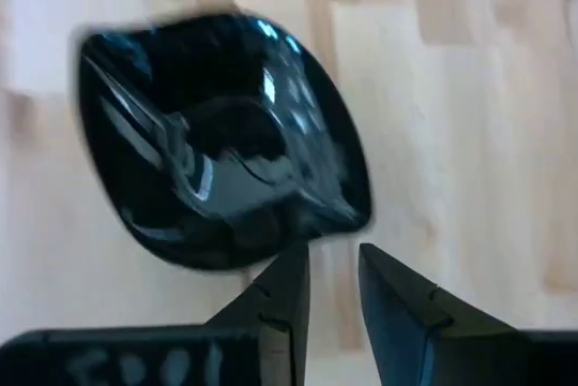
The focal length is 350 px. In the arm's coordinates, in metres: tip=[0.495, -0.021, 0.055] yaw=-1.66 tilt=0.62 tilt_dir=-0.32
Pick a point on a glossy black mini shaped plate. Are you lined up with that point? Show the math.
Glossy black mini shaped plate: pixel (222, 137)
Spot straight below the gripper: (319, 263)
Gap right in the image ≈ -0.039 m
Gap up in the image ≈ 0.041 m
Image right, in the arm's axes = (cos(yaw), sin(yaw)) = (cos(-1.66), sin(-1.66)) = (-0.089, -0.996)
Image up, in the arm's axes = (-sin(yaw), cos(yaw)) = (0.996, -0.089)
Move = gap right × image right + gap up × image up = -0.039 × (-0.089, -0.996) + 0.041 × (0.996, -0.089) = (0.044, 0.035) m
New position = tip + move = (0.495, -0.021) + (0.044, 0.035) = (0.539, 0.014) m
Distance to move = √(0.044² + 0.035²) = 0.056 m
Lined up (within 0.02 m)? 0.056 ≥ 0.02, so no
